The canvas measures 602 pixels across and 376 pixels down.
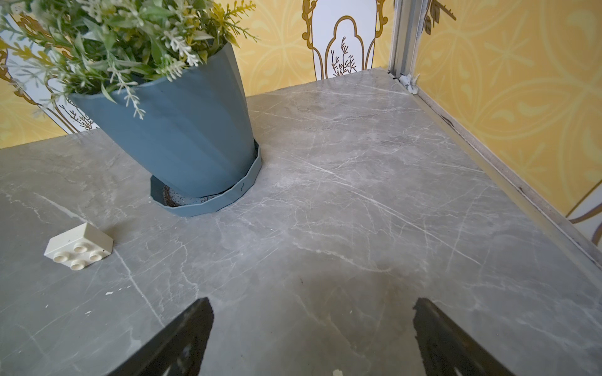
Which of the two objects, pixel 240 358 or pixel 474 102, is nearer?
pixel 240 358

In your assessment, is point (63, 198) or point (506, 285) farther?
point (63, 198)

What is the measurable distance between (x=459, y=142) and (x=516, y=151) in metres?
0.069

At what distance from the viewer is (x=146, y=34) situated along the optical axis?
0.465 ft

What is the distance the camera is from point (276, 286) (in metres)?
0.177

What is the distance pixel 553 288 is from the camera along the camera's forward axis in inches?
5.89

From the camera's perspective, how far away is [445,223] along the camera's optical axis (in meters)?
0.193

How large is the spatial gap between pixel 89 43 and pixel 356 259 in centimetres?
24.2

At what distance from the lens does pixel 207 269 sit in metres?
0.195

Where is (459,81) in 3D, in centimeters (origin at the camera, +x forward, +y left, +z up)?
(32.6, -23.3, 15.4)

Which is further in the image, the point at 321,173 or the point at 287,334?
the point at 321,173

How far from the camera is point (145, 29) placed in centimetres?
13.2

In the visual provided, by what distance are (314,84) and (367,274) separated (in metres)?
0.372

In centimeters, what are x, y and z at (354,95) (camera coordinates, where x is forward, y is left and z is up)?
(37.4, -8.3, 15.4)

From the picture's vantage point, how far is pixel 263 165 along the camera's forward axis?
0.279 m

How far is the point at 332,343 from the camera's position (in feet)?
0.481

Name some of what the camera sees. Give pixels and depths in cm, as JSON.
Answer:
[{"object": "white brick", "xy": [79, 248], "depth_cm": 20.4}]

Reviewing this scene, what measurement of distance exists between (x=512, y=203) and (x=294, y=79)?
39.6 centimetres
